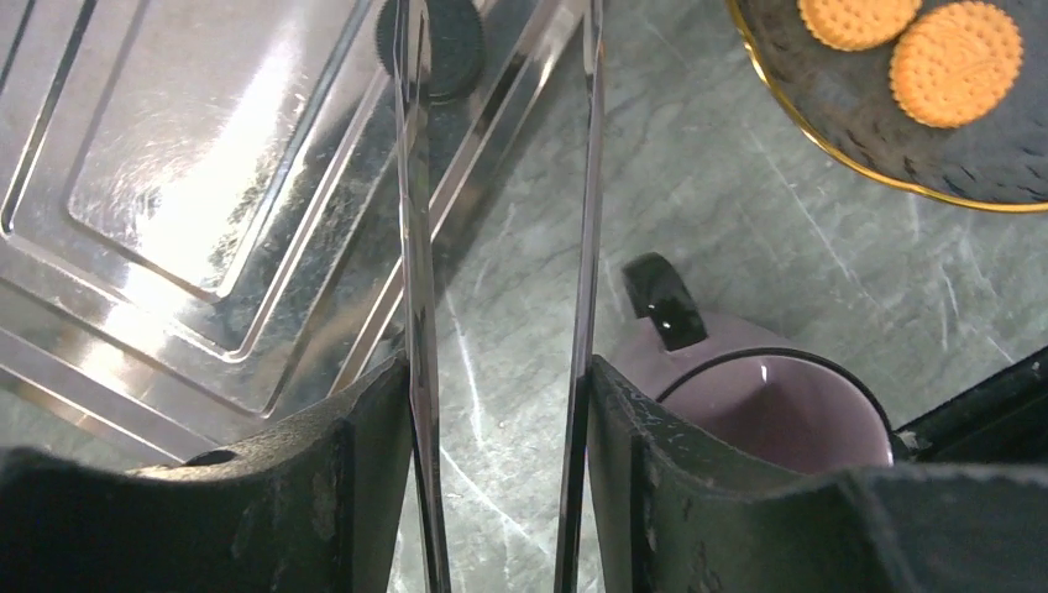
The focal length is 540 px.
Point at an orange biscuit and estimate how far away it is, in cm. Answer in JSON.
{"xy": [853, 25], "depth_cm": 21.6}
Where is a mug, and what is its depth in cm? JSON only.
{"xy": [737, 395], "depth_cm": 23.7}
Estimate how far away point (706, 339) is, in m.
0.176
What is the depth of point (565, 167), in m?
0.242
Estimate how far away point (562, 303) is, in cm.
25.3
